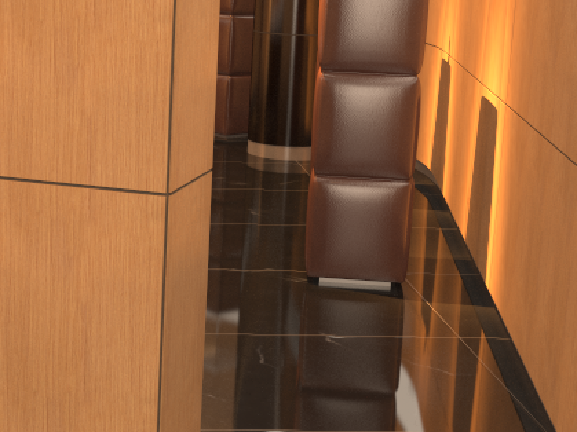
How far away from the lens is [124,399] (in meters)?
3.22

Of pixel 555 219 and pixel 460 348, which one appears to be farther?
pixel 460 348

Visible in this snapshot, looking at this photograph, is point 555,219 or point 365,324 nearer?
point 555,219

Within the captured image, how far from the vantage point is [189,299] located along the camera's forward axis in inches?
132

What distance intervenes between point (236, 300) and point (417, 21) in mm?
1497

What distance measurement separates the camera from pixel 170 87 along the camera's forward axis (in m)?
3.02

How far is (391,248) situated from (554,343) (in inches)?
69.6

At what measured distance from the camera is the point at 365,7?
5.52 meters

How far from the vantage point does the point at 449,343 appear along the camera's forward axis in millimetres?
5084

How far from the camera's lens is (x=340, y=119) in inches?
222

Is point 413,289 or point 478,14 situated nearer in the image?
point 413,289

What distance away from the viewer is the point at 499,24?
568 centimetres

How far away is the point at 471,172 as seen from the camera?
634 centimetres

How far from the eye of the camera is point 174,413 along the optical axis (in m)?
3.33

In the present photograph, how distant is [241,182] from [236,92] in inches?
73.1

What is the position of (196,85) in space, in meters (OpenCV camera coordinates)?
(-0.24, -0.34, 3.21)

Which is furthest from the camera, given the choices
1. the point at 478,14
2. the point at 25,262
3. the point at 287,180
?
the point at 287,180

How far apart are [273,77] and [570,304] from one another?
544 centimetres

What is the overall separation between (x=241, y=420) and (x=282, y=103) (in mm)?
5160

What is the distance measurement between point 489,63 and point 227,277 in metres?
1.61

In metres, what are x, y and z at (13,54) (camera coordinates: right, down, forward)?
(-0.71, -0.42, 3.09)

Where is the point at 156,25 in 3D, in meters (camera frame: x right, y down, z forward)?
(-0.33, -0.47, 3.00)

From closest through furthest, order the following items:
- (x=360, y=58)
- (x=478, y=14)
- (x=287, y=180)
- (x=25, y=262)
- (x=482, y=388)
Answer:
(x=25, y=262)
(x=482, y=388)
(x=360, y=58)
(x=478, y=14)
(x=287, y=180)
